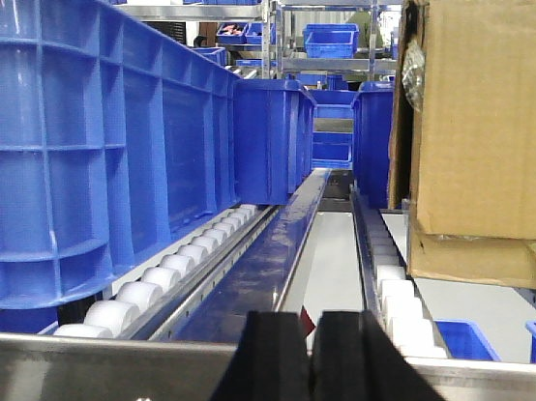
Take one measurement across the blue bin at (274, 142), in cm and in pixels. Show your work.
True span ~ 16.7 cm
Edges: (274, 80), (274, 204)
Apparent span = 204 - 80 = 124 px
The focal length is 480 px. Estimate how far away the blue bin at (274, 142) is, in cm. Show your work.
Distance = focal length * true span / apparent span = 480 * 16.7 / 124 = 64.6 cm
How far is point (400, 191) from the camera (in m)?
0.38
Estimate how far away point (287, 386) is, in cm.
8.2
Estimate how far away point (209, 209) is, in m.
0.51
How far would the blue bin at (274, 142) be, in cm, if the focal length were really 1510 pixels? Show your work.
Distance = focal length * true span / apparent span = 1510 * 16.7 / 124 = 203.4 cm
